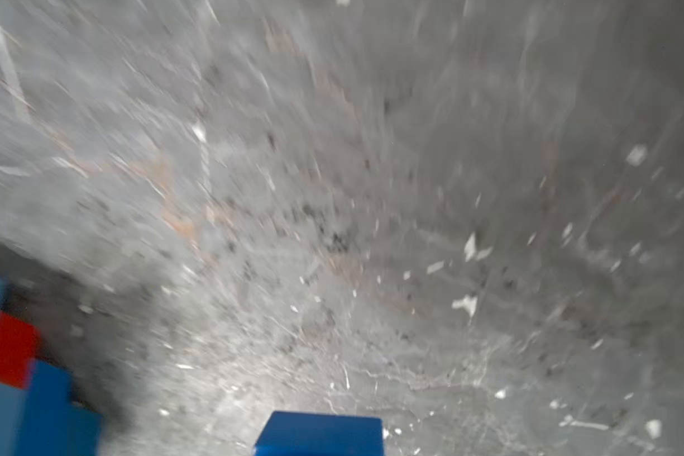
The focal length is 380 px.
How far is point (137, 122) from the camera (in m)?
0.162
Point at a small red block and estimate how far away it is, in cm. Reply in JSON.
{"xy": [14, 337], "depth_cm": 16.8}
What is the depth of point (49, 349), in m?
0.183
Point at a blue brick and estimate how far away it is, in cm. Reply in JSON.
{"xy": [319, 455], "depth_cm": 8.5}
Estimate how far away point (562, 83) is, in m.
0.155
